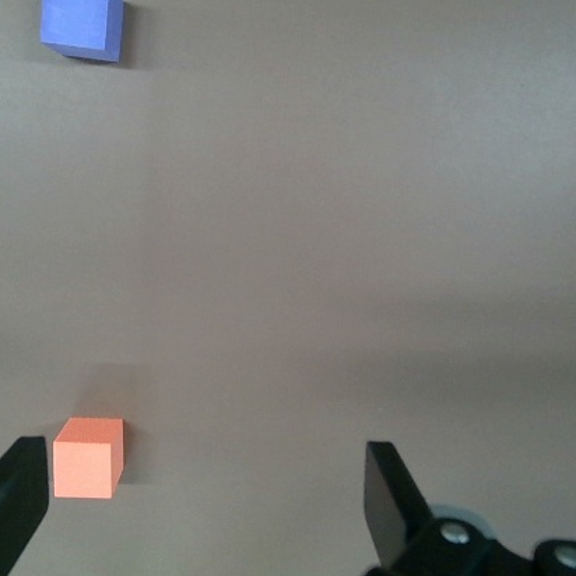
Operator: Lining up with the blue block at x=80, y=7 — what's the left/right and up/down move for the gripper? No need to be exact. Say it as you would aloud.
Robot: One hundred thirty-six millimetres left, then two hundred forty-two millimetres up
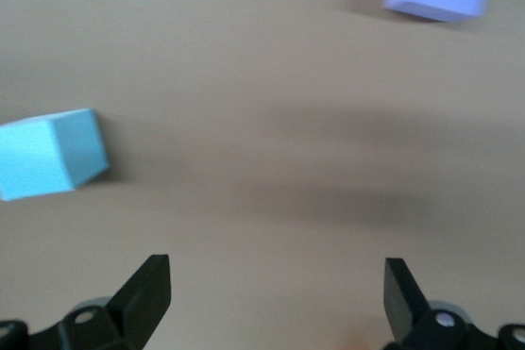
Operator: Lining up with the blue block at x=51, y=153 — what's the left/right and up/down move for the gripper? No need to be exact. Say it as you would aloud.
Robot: One hundred ninety-four millimetres left, then twenty-seven millimetres up
